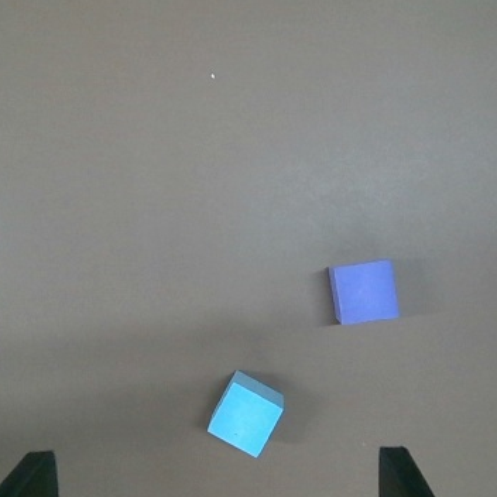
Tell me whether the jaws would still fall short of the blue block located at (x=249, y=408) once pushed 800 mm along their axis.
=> No.
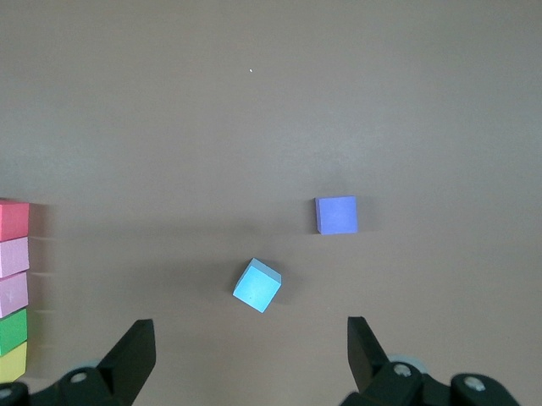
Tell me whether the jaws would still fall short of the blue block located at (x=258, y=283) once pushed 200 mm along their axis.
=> Yes.
